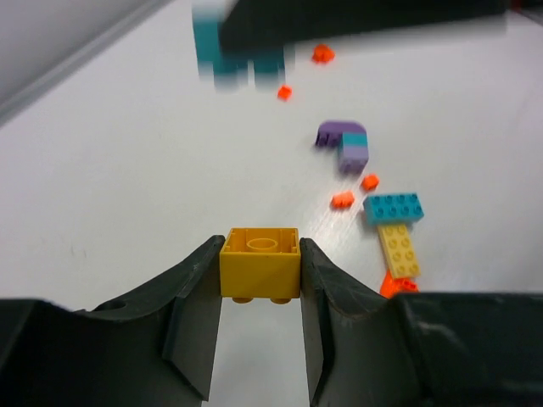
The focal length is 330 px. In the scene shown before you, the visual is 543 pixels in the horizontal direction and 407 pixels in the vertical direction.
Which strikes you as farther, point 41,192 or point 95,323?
point 41,192

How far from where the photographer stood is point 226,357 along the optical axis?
1.119ft

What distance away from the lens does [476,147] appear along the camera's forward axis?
1.493 ft

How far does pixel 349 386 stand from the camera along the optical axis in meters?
0.060

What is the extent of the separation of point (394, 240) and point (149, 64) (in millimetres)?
432

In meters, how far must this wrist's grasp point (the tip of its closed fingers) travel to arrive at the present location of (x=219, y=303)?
0.032

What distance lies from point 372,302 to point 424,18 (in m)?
0.074

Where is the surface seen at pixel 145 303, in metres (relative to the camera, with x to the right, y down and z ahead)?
(-0.030, 0.022, 0.076)

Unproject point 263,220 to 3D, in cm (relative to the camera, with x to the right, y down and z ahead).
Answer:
(-1.3, 1.5, 40.4)

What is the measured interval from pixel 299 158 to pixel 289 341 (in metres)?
0.227

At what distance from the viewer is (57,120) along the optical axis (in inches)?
17.93

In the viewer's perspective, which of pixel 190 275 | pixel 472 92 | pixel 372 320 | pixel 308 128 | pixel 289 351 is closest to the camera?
pixel 372 320

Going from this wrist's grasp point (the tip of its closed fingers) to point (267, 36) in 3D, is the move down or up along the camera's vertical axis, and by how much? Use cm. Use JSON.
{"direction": "up", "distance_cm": 6.9}

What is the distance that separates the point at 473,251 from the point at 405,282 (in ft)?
0.340

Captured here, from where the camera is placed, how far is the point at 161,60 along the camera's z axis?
0.505 m

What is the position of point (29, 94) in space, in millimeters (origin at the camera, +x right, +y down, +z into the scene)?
(-359, -167, 481)

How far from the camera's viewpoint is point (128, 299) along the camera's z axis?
0.262ft

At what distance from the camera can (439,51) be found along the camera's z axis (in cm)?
53.0

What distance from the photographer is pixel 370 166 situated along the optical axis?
0.438 m

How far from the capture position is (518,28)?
55.8 cm

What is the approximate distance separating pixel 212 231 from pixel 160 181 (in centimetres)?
9.8

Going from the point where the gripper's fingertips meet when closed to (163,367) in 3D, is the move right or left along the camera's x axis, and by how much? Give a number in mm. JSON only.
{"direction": "left", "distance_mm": 17}

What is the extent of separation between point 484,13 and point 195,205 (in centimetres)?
36.4

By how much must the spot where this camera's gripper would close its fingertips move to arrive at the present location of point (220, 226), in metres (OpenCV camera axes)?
(-0.059, 0.006, 0.249)

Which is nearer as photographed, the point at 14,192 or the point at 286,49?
the point at 286,49

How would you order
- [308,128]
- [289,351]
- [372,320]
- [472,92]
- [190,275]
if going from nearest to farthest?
[372,320] → [190,275] → [289,351] → [308,128] → [472,92]

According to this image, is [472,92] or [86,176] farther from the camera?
[472,92]
